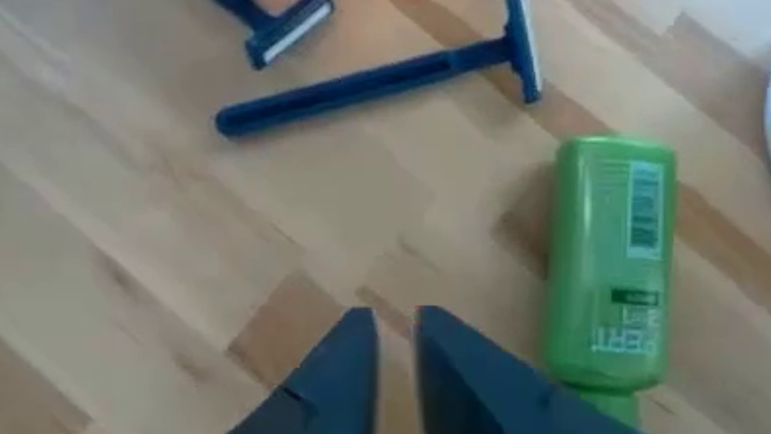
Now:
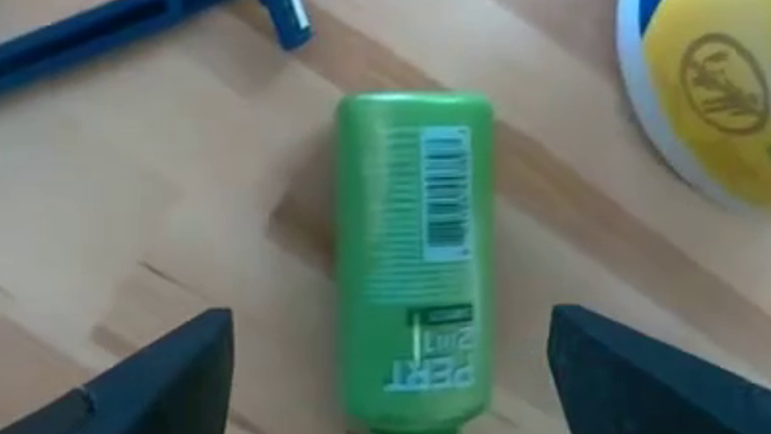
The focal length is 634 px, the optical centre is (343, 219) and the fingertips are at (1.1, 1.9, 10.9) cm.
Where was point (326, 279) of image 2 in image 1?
[532, 273]
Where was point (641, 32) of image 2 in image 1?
out of view
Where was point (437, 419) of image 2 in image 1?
[627, 377]
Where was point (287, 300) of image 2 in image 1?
[501, 285]
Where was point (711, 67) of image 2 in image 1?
out of view
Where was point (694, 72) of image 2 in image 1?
out of view
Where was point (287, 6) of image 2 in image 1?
[531, 74]
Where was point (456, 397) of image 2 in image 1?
[644, 362]
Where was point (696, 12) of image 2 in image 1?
out of view
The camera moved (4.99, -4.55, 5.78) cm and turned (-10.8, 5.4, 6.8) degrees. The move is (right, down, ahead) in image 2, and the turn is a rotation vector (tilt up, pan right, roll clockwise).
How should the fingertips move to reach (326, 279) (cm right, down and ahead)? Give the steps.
Same point in image 1: (532, 273)
Lens distortion: small
With the camera's turn undone = (532, 273) rotated by (10.8, -5.4, -6.8) degrees = (467, 135)
Shift in y = 135 − 279 = -144 px
Pixels from centre = 135 − 219 = -84 px
Depth = (focal length × move down − pixels from centre × move ahead) / shift = (634 × (-4.55) − (-84) × 5.78) / (-144) = (-2884.7 − (-485.52)) / (-144) = -2399.18 / (-144) = 16.7 cm
Right of the camera = (x − centre x) × depth / focal length = (326 − 343) × 16.7 / 634 = -0.4 cm
Down from the camera = (y − centre y) × depth / focal length = (279 − 219) × 16.7 / 634 = 1.6 cm
Offset = (right, down, depth) − fingertips = (-0.4, 1.6, 16.7) − (1.1, 1.9, 10.9) = (-1.5, -0.3, 5.8) cm
Would closing now pinch that exact spot? no
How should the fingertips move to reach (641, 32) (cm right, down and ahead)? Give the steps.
Same point in image 1: out of view, so can't triangulate
Depth ≈ 16.0 cm
Right of the camera = (x − centre x) × depth / focal length = (641 − 343) × 16.0 / 634 = 7.5 cm
Down from the camera = (y − centre y) × depth / focal length = (32 − 219) × 16.0 / 634 = -4.7 cm
Offset = (right, down, depth) − fingertips = (7.5, -4.7, 16.0) − (1.1, 1.9, 10.9) = (6.4, -6.6, 5.1) cm
Would closing now pinch that exact spot? no
